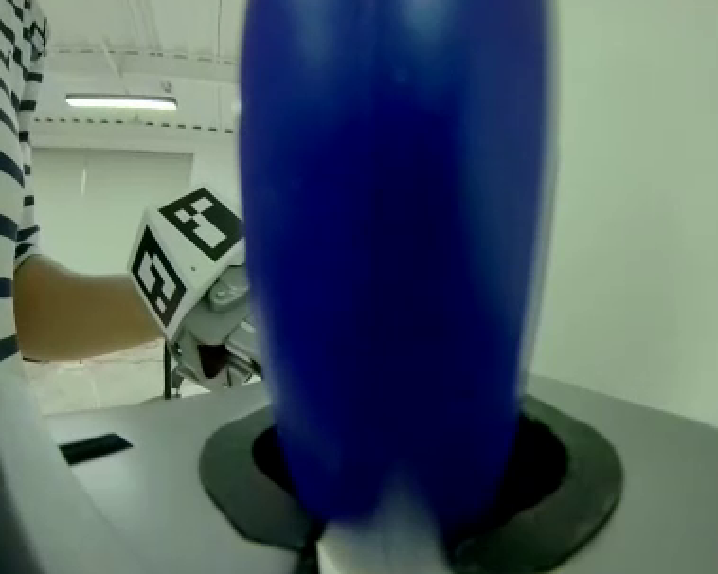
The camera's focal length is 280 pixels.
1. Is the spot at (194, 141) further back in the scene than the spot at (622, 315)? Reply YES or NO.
YES
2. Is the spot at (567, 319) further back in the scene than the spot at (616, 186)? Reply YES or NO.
YES
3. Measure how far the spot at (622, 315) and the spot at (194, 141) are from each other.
207.3 inches
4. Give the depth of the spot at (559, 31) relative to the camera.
12.9 inches
